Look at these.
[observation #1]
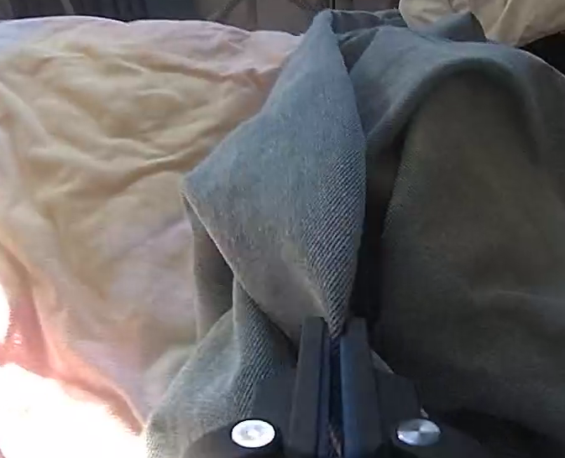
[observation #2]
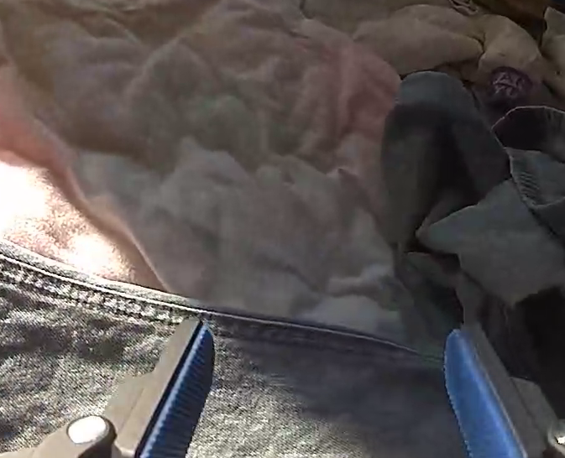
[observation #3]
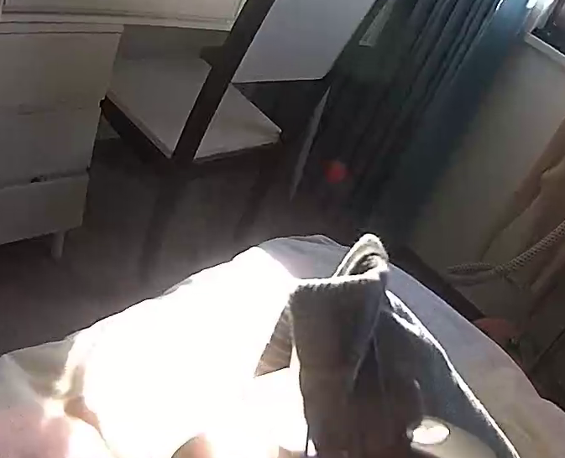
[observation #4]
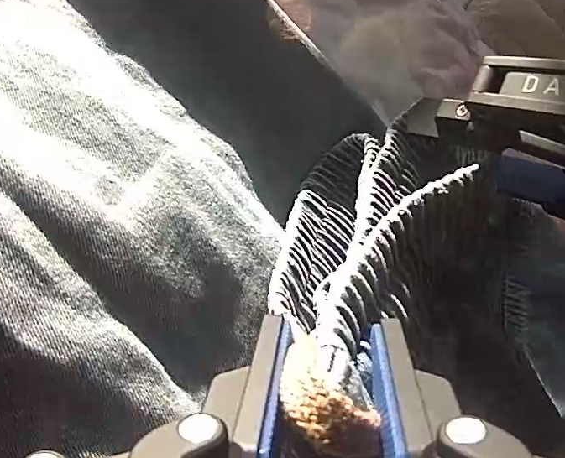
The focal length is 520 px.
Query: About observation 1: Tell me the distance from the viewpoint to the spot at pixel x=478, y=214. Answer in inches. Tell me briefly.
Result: The depth is 7.1 in.
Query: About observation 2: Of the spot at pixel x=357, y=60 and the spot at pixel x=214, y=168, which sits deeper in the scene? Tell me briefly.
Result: It would be the spot at pixel x=357, y=60.
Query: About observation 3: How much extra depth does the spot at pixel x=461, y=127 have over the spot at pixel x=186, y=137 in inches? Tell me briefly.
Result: About 18.9 in further away.
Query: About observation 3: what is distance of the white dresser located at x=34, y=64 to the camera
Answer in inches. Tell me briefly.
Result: I'd say 30.1 in.
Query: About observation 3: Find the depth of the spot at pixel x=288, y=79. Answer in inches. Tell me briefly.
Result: The spot at pixel x=288, y=79 sits about 38.4 in away.
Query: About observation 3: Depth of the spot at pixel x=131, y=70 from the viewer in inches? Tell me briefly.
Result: 44.6 in from the camera.
